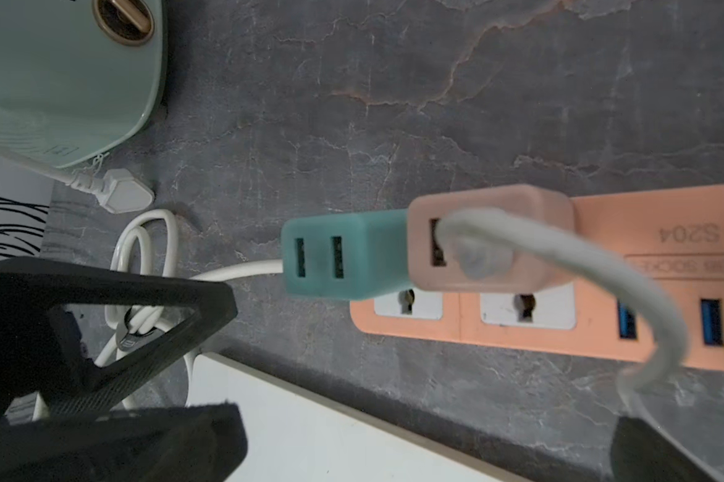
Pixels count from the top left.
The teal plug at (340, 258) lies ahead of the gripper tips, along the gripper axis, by 49 mm.
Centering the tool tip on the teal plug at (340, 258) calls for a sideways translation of 24 mm left.
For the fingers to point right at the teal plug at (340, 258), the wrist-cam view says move up.
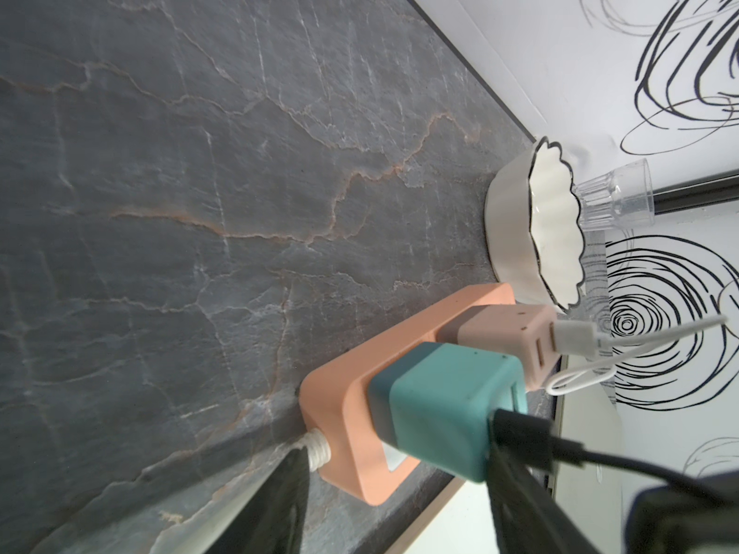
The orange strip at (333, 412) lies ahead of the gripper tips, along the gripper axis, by 22 mm.
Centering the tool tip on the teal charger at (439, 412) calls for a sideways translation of 14 mm right.
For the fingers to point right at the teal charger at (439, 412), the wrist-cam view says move up.
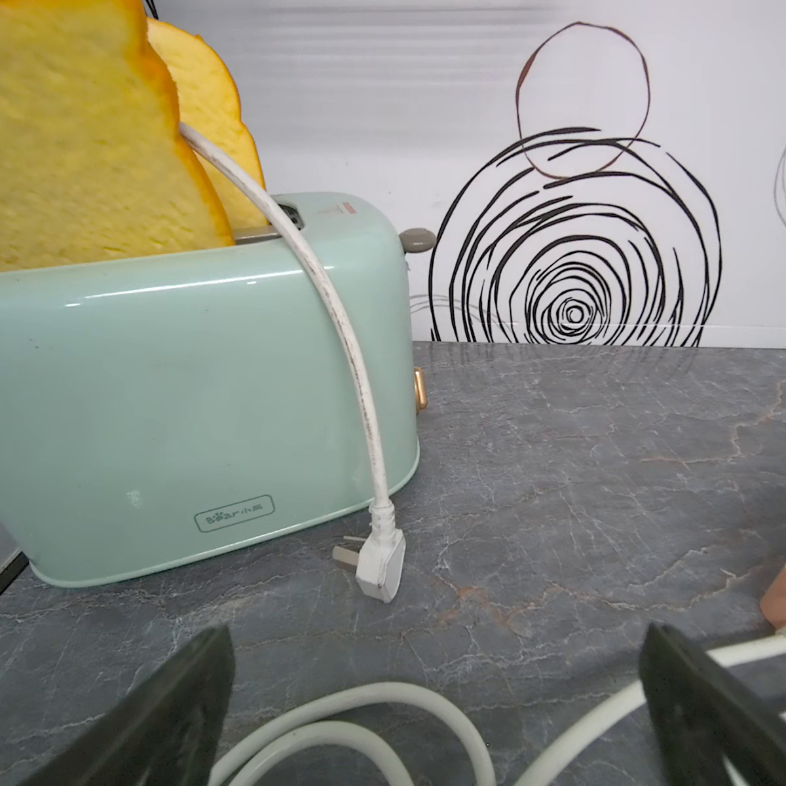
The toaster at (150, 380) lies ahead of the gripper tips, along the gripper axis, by 108 mm.
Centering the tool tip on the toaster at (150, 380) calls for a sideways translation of 120 mm left.
